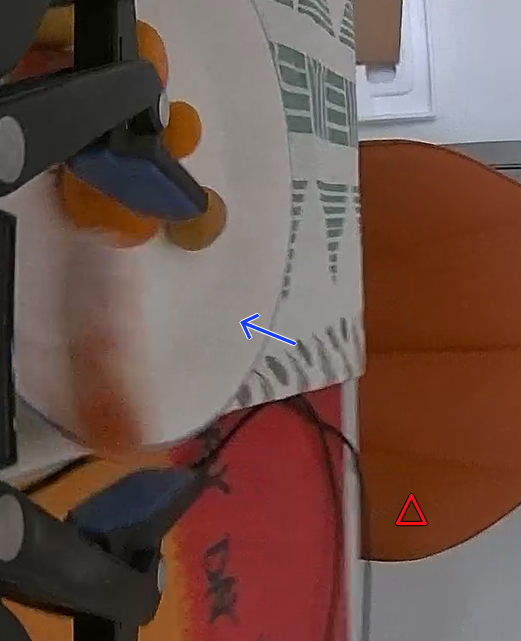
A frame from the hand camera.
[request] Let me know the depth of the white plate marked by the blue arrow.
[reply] ~27.8 cm
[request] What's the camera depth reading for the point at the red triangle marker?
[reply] ~69.9 cm
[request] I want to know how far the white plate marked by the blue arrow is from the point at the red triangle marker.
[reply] ~50.5 cm
